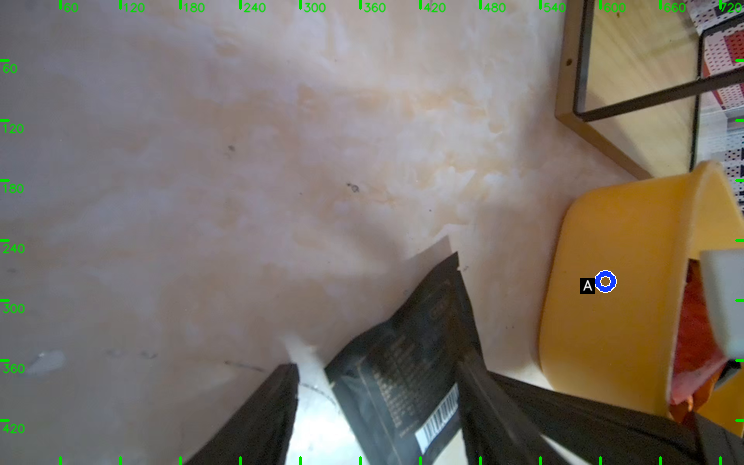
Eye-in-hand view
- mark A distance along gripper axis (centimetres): 5.5
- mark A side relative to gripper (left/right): right
